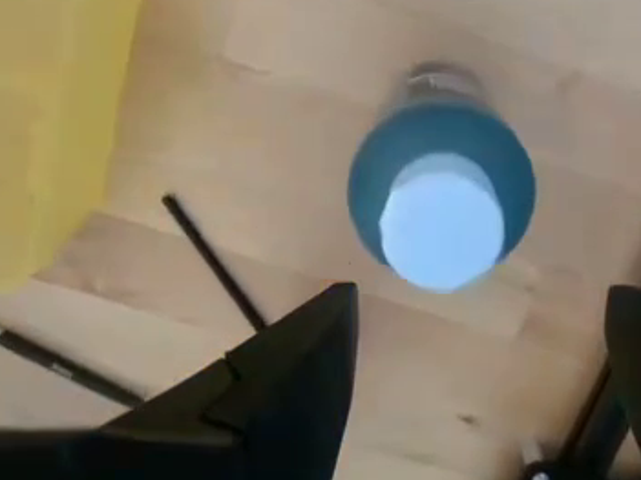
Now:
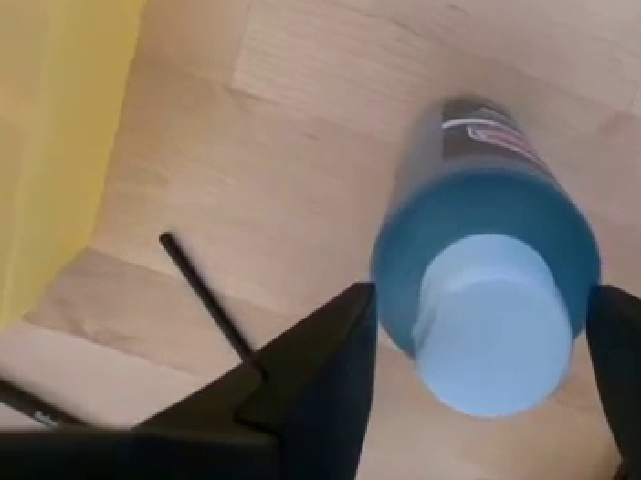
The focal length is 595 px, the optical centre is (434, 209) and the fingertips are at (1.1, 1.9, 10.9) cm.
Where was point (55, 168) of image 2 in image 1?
[71, 132]
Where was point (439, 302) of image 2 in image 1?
[400, 199]
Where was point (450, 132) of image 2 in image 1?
[415, 83]
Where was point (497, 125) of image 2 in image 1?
[458, 78]
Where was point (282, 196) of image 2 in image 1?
[271, 157]
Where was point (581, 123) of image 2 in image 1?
[539, 83]
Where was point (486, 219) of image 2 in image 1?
[440, 142]
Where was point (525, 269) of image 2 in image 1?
[469, 177]
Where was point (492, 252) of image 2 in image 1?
[443, 164]
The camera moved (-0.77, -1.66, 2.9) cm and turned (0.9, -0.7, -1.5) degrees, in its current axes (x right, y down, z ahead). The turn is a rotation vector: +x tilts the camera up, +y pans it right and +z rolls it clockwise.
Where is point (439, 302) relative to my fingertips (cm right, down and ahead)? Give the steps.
In image 1: (400, 199)
Lens distortion: small
Corrected for the turn = (400, 199) rotated by (-0.9, 0.7, 1.5) degrees = (407, 208)
Parallax in y = 208 - 302 = -94 px
Pixels from centre = 208 - 209 = -1 px
Depth = (focal length * move down - pixels from centre * move ahead) / parallax = (595 * (-1.66) - (-1) * 2.9) / (-94) = (-987.7 - (-2.9)) / (-94) = -984.8 / (-94) = 10.5 cm
Right of the camera = (x - centre x) * depth / focal length = (439 - 434) * 10.5 / 595 = 0.1 cm
Down from the camera = (y - centre y) * depth / focal length = (302 - 209) * 10.5 / 595 = 1.6 cm
Offset = (right, down, depth) - fingertips = (0.1, 1.6, 10.5) - (1.1, 1.9, 10.9) = (-1.0, -0.3, -0.4) cm
Between the fingers? yes
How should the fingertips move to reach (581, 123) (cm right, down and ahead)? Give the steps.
In image 1: (539, 83)
Lens distortion: small
Corrected for the turn = (539, 83) rotated by (-0.9, 0.7, 1.5) degrees = (549, 95)
Parallax in x = 549 - 581 = -32 px
Pixels from centre = 549 - 434 = 115 px
Depth = (focal length * move right - pixels from centre * move ahead) / parallax = (595 * (-0.77) - 115 * 2.9) / (-32) = (-458.15 - 333.5) / (-32) = -791.65 / (-32) = 24.7 cm
Right of the camera = (x - centre x) * depth / focal length = (581 - 434) * 24.7 / 595 = 6.1 cm
Down from the camera = (y - centre y) * depth / focal length = (123 - 209) * 24.7 / 595 = -3.6 cm
Offset = (right, down, depth) - fingertips = (6.1, -3.6, 24.7) - (1.1, 1.9, 10.9) = (5.0, -5.5, 13.8) cm
Between the fingers? no
